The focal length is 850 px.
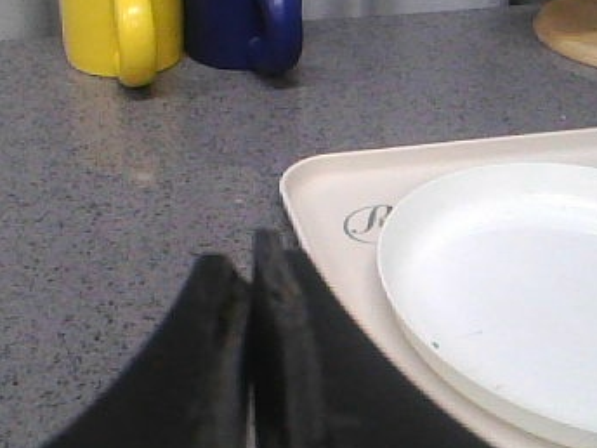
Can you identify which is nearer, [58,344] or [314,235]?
[58,344]

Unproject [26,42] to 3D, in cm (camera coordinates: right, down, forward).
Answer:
(-21.1, -14.0, 64.2)

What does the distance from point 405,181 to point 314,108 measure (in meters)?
0.104

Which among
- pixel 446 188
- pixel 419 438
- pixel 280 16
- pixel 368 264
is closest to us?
pixel 419 438

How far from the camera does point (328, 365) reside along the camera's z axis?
8.6cm

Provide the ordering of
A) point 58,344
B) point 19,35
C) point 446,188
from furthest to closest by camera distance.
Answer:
point 19,35 > point 446,188 > point 58,344

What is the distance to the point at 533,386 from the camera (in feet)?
1.154

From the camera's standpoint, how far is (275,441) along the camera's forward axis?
0.097m

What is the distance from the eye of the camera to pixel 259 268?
0.114 m

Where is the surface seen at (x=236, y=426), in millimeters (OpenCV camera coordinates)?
(-6, 21, 91)

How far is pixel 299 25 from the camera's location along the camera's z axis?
546mm

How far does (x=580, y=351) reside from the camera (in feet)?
1.209

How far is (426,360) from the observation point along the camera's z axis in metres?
0.358

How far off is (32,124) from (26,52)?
12.3cm

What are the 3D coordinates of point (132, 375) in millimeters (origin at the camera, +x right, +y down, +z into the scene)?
(-16, 15, 85)

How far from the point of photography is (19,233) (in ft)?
1.411

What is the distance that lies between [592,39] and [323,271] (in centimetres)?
33.8

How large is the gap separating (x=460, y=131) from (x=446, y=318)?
181mm

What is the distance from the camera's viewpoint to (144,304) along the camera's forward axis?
1.270 ft

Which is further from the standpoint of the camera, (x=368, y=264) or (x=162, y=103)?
(x=162, y=103)

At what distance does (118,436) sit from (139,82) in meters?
0.502

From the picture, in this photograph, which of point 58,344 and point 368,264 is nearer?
point 58,344

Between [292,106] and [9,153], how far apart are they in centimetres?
18.1
